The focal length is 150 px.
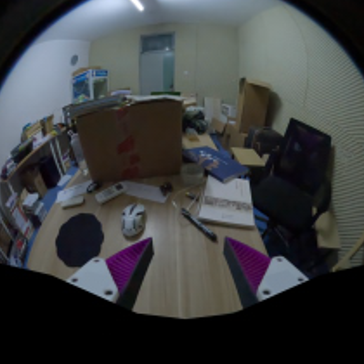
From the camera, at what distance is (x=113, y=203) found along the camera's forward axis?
0.508 meters

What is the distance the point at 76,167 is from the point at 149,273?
263.9cm

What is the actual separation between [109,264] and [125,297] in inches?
1.39

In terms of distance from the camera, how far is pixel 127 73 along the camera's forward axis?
113.15 inches

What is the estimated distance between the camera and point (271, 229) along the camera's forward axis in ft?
3.796

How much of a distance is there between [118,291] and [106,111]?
548 mm

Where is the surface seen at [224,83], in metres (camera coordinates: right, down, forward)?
(1.024, -2.400, 3.041)

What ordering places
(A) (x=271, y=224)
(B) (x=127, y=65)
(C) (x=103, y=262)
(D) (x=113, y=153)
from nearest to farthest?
(C) (x=103, y=262) < (D) (x=113, y=153) < (A) (x=271, y=224) < (B) (x=127, y=65)

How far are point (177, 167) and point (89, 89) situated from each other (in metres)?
3.368

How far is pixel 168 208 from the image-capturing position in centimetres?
49.2

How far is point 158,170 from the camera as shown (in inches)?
24.77

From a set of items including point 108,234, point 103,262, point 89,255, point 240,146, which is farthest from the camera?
point 240,146

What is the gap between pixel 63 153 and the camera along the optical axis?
2251mm

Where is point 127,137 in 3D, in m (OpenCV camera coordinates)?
(-0.203, -0.163, 0.520)

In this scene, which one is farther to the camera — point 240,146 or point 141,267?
point 240,146

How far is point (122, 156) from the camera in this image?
56.0 centimetres

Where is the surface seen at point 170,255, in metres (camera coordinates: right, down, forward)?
(-0.029, 0.187, 0.354)

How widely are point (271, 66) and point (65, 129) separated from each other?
3.558m

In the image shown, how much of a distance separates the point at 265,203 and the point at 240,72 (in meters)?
3.418

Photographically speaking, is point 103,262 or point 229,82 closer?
point 103,262

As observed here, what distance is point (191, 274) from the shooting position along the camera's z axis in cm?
30.9

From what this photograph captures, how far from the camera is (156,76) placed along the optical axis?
2.983 metres
